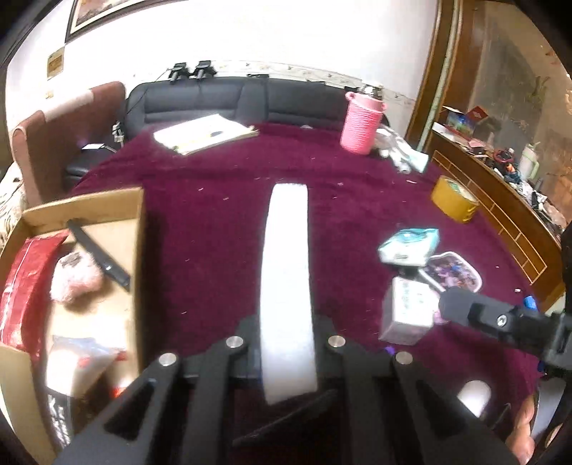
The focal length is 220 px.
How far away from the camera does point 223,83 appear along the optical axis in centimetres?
109.1

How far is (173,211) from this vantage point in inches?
9.55

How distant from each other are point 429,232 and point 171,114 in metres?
1.47

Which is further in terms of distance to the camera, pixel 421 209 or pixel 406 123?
pixel 406 123

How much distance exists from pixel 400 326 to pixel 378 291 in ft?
0.21

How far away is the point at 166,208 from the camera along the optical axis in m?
0.24

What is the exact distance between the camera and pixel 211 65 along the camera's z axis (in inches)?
44.14

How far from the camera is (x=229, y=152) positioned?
1.260 ft

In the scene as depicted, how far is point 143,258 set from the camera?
18.5cm

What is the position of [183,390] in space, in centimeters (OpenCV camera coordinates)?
(-3.8, 5.6, 6.1)

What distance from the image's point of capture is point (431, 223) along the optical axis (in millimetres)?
319

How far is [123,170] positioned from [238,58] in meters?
1.42

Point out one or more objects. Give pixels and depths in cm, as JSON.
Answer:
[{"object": "wine-red plush cloth", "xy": [221, 222], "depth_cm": 24.1}, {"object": "black sofa", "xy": [228, 100], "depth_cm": 112.7}, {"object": "white foam slab", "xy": [286, 286], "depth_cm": 8.9}, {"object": "open cardboard box", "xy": [136, 250], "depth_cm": 14.8}]

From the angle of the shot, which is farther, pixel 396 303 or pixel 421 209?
pixel 421 209

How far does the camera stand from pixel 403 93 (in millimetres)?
1354

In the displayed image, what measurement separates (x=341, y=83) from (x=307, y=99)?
404 mm

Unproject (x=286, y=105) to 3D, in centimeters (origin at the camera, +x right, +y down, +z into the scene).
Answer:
(0.9, -85.8, 120.8)

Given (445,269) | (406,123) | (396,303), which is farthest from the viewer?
(406,123)
